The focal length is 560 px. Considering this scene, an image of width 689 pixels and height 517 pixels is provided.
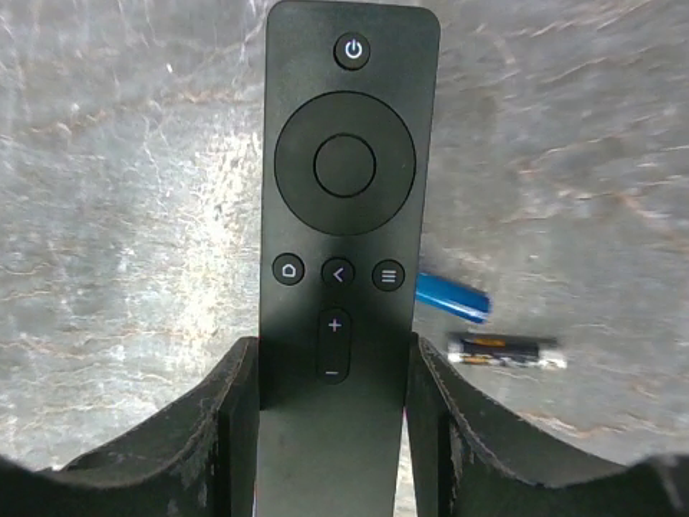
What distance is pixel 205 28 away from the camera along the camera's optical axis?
0.202 metres

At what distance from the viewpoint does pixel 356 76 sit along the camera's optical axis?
12.2 centimetres

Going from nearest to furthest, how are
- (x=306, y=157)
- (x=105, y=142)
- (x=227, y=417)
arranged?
(x=227, y=417)
(x=306, y=157)
(x=105, y=142)

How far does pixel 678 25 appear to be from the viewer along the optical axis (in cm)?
18.8

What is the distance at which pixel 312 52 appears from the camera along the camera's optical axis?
0.121 metres

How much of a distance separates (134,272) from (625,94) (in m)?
0.190

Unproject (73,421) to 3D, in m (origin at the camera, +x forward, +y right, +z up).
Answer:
(0.232, -0.114, -0.069)

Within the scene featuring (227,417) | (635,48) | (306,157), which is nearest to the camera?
(227,417)

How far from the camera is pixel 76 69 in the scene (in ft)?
0.684

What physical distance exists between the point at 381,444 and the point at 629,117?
14.2cm

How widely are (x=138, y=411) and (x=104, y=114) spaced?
0.389ft

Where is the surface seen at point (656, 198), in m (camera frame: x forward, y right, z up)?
(0.198, 0.110, 0.021)

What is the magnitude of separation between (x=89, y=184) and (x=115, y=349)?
0.217ft

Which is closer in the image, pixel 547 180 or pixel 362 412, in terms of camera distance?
pixel 362 412

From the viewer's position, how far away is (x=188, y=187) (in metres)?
0.212

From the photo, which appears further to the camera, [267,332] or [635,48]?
[635,48]

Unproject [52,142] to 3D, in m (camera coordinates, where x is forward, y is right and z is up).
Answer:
(0.214, -0.111, 0.044)

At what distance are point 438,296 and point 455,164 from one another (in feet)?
0.156

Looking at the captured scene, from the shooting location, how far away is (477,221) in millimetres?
204

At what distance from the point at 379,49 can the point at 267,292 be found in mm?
59

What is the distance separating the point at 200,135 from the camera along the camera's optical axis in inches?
8.20

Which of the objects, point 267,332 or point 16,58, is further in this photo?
point 16,58

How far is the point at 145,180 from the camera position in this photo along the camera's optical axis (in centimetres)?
21.3
